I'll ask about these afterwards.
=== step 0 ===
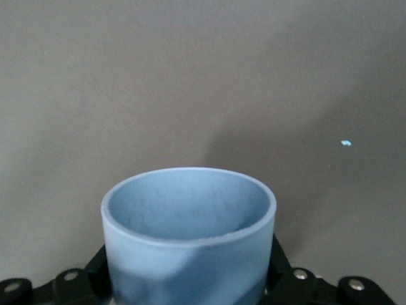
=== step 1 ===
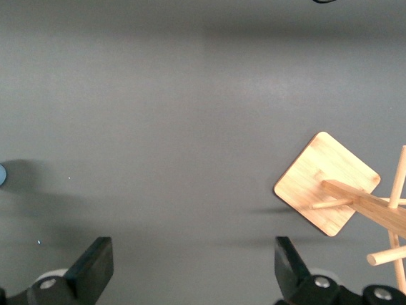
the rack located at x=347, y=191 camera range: 45.2 centimeters
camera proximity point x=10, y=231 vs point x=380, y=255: Point x=380, y=255
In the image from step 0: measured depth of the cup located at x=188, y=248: 8.8 centimeters
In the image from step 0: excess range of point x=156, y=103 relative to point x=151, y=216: 5.3 centimeters
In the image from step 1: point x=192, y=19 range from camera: 56.5 centimeters
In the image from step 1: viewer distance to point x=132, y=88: 57.7 centimeters
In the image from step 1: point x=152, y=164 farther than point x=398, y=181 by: 25.4 centimeters
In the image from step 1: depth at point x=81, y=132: 58.6 centimeters
